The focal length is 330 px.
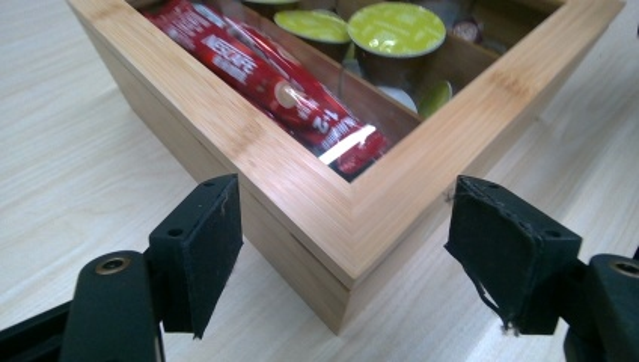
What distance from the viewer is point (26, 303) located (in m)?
0.172

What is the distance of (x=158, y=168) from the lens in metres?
0.224

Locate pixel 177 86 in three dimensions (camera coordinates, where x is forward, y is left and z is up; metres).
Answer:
(0.141, 0.062, 0.041)

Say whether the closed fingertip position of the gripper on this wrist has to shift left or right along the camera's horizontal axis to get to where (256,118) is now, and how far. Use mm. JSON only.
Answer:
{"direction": "left", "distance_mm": 34}

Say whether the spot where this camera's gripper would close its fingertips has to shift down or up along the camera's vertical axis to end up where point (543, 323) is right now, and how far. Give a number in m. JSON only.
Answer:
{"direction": "down", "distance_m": 0.025}

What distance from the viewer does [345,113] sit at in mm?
147

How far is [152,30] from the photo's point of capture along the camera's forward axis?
0.545 ft

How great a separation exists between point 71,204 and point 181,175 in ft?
0.226

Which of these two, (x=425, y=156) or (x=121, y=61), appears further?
(x=121, y=61)

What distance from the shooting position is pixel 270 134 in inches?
4.92

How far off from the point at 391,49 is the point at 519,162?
5.17 inches

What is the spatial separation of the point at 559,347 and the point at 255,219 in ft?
0.533

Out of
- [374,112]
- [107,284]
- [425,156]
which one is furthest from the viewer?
[374,112]

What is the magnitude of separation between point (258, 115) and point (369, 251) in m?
0.070

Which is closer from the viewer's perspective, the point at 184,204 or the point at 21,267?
the point at 184,204

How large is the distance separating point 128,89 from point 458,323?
0.785 ft

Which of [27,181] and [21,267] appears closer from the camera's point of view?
[21,267]

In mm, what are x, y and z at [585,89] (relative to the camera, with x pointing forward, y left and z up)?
(273, -224, 77)

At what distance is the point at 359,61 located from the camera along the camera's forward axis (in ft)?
0.616

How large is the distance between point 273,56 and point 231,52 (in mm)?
23

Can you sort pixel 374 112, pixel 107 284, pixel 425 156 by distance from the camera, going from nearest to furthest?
pixel 107 284 → pixel 425 156 → pixel 374 112

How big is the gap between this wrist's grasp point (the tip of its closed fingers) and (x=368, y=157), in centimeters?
3.3

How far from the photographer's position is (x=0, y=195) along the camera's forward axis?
0.211 meters

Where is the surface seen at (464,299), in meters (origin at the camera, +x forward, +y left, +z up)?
(0.175, -0.078, -0.063)

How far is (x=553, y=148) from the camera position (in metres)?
0.236

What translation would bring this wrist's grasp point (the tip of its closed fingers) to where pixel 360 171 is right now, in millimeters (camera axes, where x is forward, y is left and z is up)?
(23, -8, 12)

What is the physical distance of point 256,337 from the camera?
0.164m
